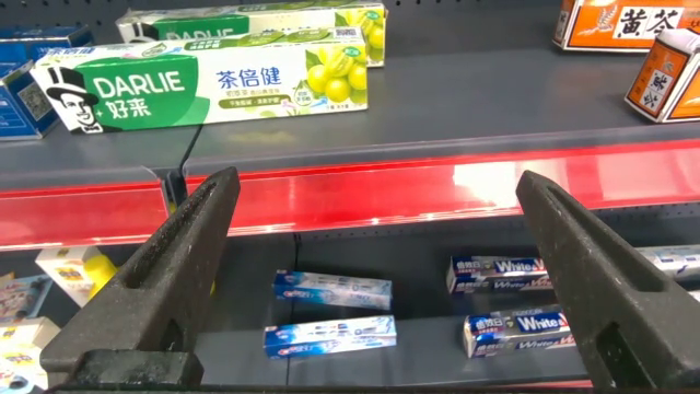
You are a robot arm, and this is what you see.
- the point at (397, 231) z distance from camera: 73.1 centimetres
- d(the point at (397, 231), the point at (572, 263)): 63.6 centimetres
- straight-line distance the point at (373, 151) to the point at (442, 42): 21.5 centimetres
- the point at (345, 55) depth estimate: 23.4 centimetres
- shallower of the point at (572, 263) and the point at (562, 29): The point at (572, 263)
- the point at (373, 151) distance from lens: 22.0 centimetres
